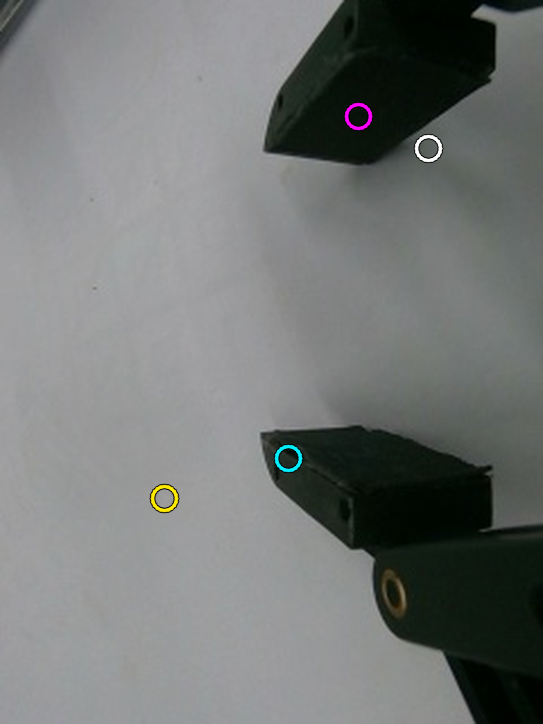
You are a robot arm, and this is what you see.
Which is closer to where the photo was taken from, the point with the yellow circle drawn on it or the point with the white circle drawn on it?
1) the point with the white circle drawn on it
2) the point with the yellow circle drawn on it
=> 1)
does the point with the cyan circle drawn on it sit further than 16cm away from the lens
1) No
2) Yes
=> 1)
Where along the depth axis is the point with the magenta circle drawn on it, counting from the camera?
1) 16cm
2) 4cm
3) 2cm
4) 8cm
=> 4)
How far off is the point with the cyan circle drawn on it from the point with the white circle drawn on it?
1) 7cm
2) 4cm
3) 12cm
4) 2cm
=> 1)
